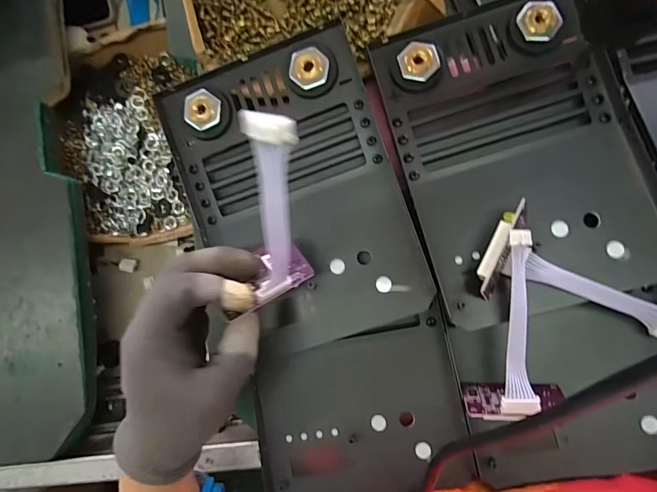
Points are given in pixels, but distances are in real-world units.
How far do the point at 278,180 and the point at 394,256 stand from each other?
0.135 meters

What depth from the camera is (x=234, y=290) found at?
231 millimetres

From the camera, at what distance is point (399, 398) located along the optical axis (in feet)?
1.016

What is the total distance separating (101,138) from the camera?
17.18 inches

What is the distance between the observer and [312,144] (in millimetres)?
309

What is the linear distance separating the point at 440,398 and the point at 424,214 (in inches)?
5.37

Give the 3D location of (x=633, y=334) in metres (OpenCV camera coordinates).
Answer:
(0.209, 0.061, 0.282)

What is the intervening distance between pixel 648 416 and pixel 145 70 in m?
0.545

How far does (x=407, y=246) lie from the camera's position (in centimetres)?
30.0

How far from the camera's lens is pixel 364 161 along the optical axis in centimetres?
30.7

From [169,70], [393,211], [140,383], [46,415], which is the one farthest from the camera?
[169,70]

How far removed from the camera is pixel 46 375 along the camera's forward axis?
37.9cm

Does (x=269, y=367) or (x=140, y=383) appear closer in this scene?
(x=140, y=383)

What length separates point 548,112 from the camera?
0.306 m

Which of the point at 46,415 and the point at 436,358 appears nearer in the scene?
the point at 436,358

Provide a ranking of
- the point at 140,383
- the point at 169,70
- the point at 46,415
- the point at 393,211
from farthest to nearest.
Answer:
the point at 169,70, the point at 46,415, the point at 393,211, the point at 140,383

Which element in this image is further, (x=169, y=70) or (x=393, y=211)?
(x=169, y=70)

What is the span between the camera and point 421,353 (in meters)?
0.311

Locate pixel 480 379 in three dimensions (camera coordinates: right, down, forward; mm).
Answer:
(112, 98, 303)

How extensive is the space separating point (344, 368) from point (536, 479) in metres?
0.149

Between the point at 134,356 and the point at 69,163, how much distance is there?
0.317m

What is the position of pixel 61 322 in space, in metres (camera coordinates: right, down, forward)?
(-0.243, 0.070, 0.376)

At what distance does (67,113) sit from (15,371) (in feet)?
0.892
